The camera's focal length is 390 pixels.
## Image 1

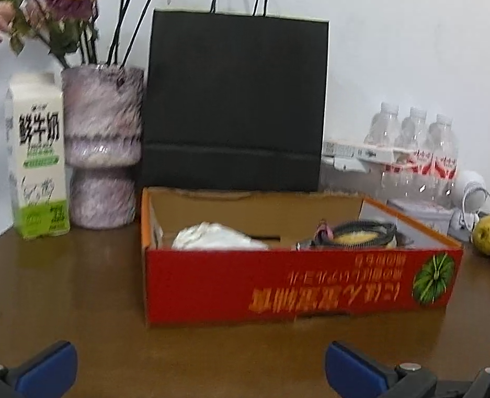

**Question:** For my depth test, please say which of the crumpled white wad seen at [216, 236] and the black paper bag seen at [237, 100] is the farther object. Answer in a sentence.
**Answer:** I think the black paper bag.

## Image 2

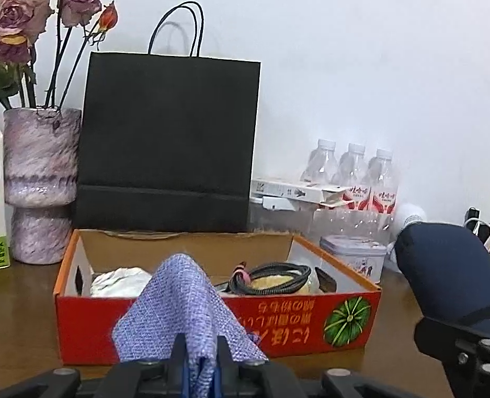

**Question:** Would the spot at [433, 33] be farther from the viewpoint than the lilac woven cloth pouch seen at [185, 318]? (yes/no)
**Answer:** yes

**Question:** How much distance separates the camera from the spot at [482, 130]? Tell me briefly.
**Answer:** Looks like 30.8 in.

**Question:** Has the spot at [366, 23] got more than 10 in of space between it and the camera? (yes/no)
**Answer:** yes

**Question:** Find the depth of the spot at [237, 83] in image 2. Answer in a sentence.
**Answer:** That's 21.5 in.

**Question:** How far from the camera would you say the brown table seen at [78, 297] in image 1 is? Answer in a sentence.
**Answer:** The depth is 13.4 in.

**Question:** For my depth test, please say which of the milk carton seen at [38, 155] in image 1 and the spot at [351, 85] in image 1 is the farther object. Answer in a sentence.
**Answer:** That would be the spot at [351, 85] in image 1.

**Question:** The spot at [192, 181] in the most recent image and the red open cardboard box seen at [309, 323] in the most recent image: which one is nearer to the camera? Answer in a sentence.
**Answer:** It looks like the red open cardboard box seen at [309, 323] in the most recent image is nearer.

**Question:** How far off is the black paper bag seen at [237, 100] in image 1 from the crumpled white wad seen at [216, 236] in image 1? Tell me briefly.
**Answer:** Close to 9.0 in.

